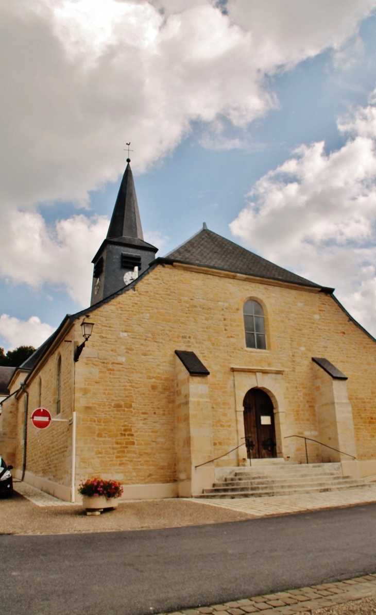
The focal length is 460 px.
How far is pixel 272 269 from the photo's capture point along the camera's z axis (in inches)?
621

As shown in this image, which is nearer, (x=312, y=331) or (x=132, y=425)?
(x=132, y=425)

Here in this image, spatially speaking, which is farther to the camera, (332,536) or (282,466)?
(282,466)

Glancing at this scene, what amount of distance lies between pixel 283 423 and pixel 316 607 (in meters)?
10.1

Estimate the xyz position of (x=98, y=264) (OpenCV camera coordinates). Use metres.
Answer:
(-4.22, -2.04, 21.61)

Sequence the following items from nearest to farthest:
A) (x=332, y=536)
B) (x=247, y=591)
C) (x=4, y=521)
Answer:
1. (x=247, y=591)
2. (x=332, y=536)
3. (x=4, y=521)

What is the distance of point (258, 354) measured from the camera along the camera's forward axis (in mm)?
13945

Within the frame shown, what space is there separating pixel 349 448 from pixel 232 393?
387 centimetres

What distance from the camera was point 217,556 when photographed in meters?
5.17

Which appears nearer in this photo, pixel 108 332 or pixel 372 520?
pixel 372 520

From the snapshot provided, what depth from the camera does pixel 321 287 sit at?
15.8m

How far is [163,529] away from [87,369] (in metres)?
5.19

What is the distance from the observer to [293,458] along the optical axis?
13422 mm

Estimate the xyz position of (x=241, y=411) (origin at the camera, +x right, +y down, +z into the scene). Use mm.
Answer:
(1523, 2929, 12938)

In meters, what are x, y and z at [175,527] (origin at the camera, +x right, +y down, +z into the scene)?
(-0.20, 3.45, 7.19)

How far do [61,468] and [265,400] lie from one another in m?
6.14

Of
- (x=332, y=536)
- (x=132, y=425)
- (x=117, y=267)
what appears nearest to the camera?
(x=332, y=536)

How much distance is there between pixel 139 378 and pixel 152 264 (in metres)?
3.45

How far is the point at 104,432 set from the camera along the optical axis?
1115cm

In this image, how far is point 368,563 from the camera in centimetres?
485

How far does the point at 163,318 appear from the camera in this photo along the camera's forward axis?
42.1ft

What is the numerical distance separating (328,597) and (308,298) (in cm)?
1242

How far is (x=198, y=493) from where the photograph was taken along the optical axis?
10898 millimetres
